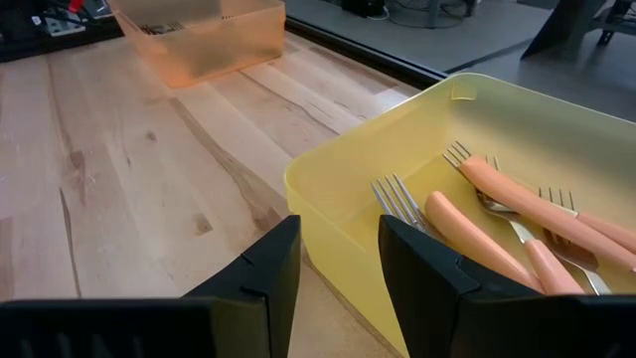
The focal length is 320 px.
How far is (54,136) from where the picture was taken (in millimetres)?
331

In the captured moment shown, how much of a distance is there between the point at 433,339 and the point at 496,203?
0.185 m

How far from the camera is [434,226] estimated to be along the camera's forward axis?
217mm

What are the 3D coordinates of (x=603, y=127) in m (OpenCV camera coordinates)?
(0.180, -0.032, 0.202)

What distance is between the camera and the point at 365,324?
175 millimetres

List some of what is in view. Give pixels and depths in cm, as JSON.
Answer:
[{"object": "orange-handled forks", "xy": [537, 208], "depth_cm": 20.6}, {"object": "yellow tray", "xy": [328, 184], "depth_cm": 20.0}]

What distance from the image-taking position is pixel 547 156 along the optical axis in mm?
232

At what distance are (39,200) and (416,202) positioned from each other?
11.82 inches

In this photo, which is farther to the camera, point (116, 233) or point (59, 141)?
point (59, 141)

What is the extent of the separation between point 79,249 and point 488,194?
0.287 meters

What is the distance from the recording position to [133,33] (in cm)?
41.5

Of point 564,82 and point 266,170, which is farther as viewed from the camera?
point 564,82

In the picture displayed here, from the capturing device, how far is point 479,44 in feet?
8.920

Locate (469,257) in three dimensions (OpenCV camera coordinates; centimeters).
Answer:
(9.2, 4.8, 19.5)

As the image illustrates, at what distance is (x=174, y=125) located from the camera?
1.110 feet

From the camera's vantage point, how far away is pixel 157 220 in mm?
239

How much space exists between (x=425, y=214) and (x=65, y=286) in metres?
0.239

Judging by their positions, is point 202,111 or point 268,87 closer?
point 202,111
